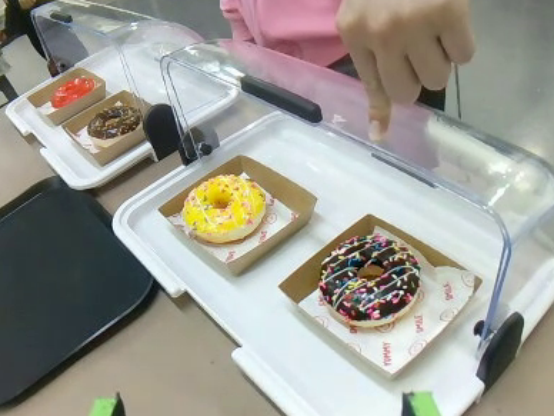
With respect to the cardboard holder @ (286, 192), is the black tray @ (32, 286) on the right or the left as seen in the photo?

Left.

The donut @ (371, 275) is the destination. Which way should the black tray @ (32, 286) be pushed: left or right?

Right.

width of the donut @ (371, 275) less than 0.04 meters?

No.

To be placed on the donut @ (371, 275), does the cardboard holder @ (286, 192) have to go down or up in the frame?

Down.

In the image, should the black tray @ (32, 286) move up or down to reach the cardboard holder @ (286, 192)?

Up.

